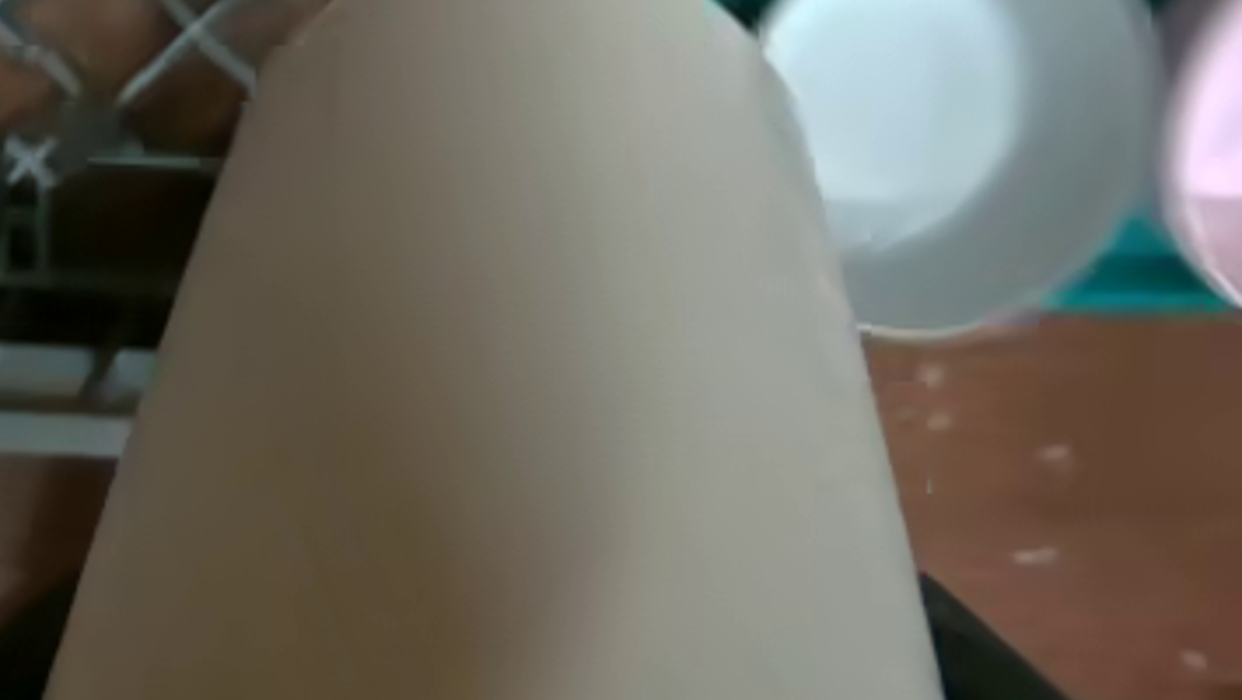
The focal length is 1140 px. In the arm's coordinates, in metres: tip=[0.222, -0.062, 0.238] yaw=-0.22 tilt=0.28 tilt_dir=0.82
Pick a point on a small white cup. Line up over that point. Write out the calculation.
Small white cup: at (498, 404)
Going straight down, the gripper lands at: (362, 167)
Error right in the image ≈ 0.000 m
Error up in the image ≈ 0.027 m, ignoring height (the point only appears below the landing spot because of the viewpoint)
Image right, in the arm's axes = (cos(yaw), sin(yaw)) = (cos(-0.22), sin(-0.22)) = (0.976, -0.218)
Image up, in the arm's axes = (-sin(yaw), cos(yaw)) = (0.218, 0.976)
Move = error right * image right + error up * image up = 0.000 * (0.976, -0.218) + 0.027 * (0.218, 0.976) = (0.006, 0.026) m
Target = tip + move = (0.222, -0.062) + (0.006, 0.026) = (0.228, -0.036) m
Distance to move = sqrt(0.006^2 + 0.026^2) = 0.027 m
Already lined up (within 0.02 m)? 0.027 >= 0.02, so no
